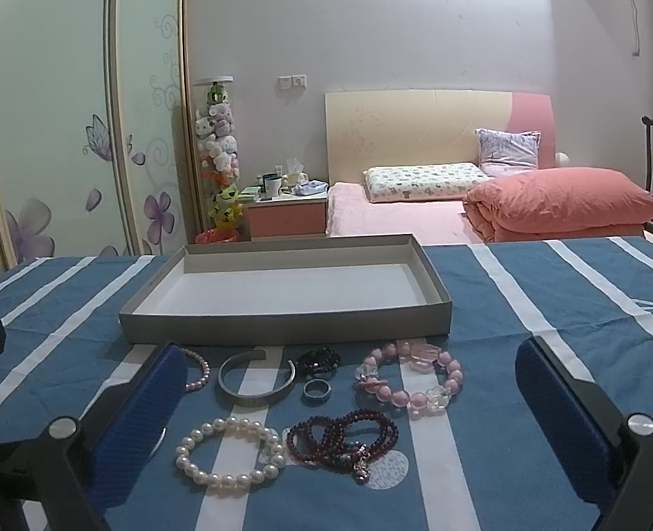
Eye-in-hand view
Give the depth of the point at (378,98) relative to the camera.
2155 mm
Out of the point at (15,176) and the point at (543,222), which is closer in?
The point at (15,176)
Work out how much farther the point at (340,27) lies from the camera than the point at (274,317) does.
1712 mm
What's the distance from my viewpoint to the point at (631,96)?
2062 mm
